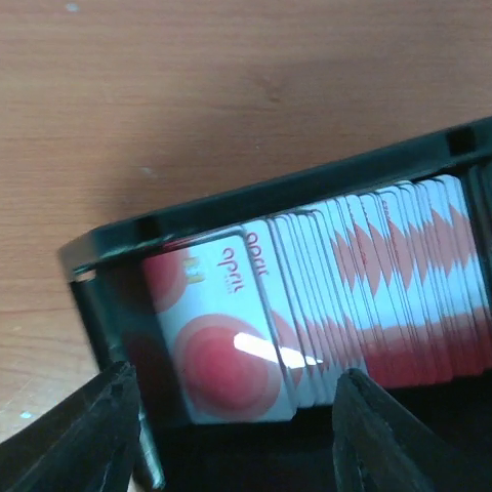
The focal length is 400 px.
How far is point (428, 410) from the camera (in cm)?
16.4
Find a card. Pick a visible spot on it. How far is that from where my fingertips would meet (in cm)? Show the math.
Where the fingertips would meet: pixel (240, 380), depth ≈ 9.6 cm
Card: pixel (212, 320), depth ≈ 18.0 cm
Forward = object depth − fingertip depth = 18.0 − 9.6 = 8.4 cm
Right of the fingertips ≈ -1.1 cm
Down from the fingertips ≈ 0.1 cm
Distance = √(forward² + right² + down²) = √(8.4² + (-1.1)² + 0.1²) = 8.5 cm
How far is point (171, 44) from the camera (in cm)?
18.6
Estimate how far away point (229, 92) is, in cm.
18.7
